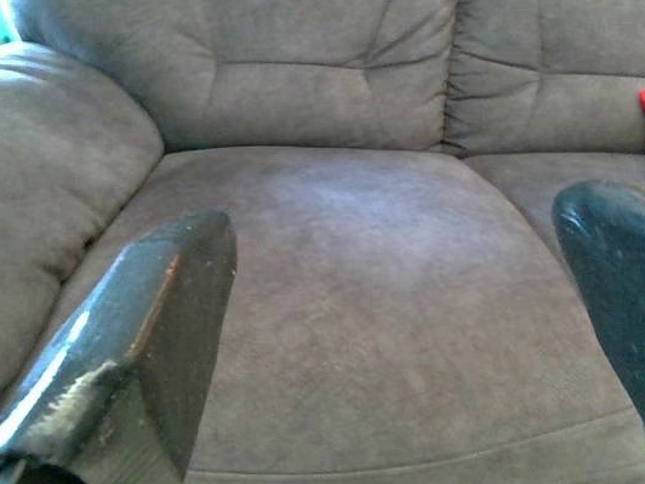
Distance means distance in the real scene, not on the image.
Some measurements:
The segment joining the spot at (418,151) and the spot at (346,307) has a length of 0.457 metres.
The segment joining the spot at (421,410) and the spot at (149,423) has a length of 0.326 metres.
The segment joining the spot at (251,155) and the spot at (93,164) has a length of 0.218 metres.
Of the two, the spot at (149,423) and the spot at (421,410), the one nearest the camera is the spot at (149,423).
Of the spot at (58,147) and the spot at (251,155), the one with the larger depth is the spot at (251,155).
Between the spot at (418,151) and the spot at (346,307), the lens is nearest to the spot at (346,307).
